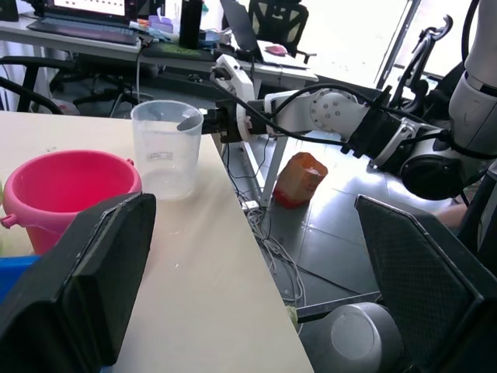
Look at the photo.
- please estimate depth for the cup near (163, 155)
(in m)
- 0.383 meters
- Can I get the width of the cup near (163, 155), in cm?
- 8.0 centimeters
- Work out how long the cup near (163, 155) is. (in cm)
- 13.3 centimeters
